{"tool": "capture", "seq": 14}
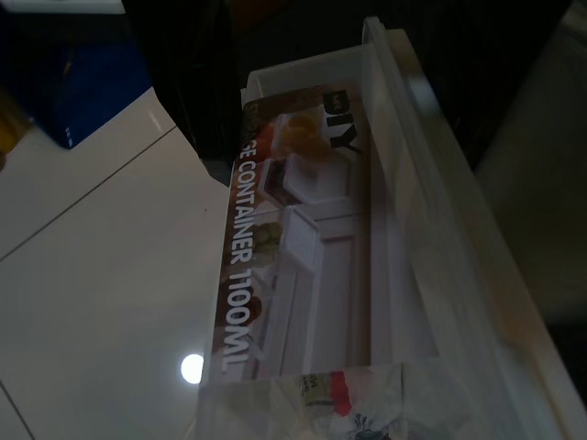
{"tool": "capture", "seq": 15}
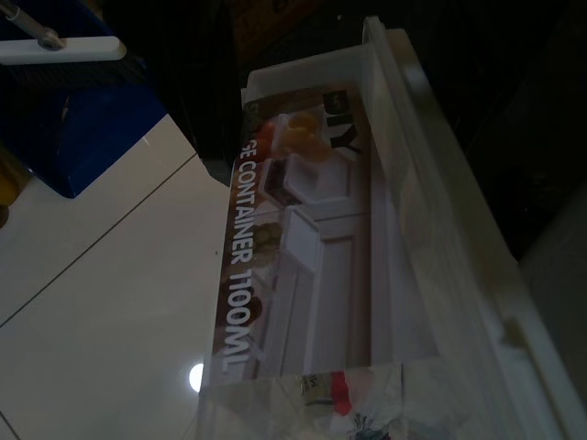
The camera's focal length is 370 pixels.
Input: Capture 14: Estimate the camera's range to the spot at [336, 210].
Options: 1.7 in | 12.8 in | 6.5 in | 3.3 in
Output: 3.3 in
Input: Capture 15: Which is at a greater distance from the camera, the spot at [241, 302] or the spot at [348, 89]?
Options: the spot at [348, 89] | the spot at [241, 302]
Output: the spot at [348, 89]
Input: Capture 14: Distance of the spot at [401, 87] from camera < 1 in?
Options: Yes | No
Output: No
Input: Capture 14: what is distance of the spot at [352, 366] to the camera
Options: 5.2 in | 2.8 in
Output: 2.8 in
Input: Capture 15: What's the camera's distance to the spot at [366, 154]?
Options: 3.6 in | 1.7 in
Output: 3.6 in
